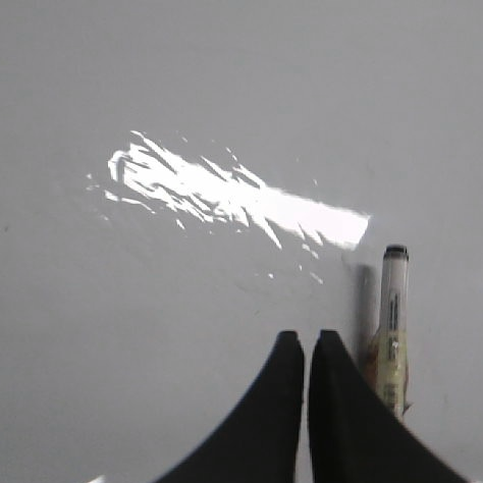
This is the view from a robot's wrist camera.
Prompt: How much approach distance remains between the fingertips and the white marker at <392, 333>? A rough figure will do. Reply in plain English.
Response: The forward distance from the fingertips along the approach axis to the white marker at <392, 333> is 15 cm.

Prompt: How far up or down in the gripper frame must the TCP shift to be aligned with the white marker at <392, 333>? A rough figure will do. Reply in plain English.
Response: The gripper's vertical error to the white marker at <392, 333>, expressed in its own frame, is 9 cm down.

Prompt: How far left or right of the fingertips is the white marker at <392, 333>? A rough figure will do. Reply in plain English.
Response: The arm's lateral step to align the jaws with the white marker at <392, 333> is 5 cm right.

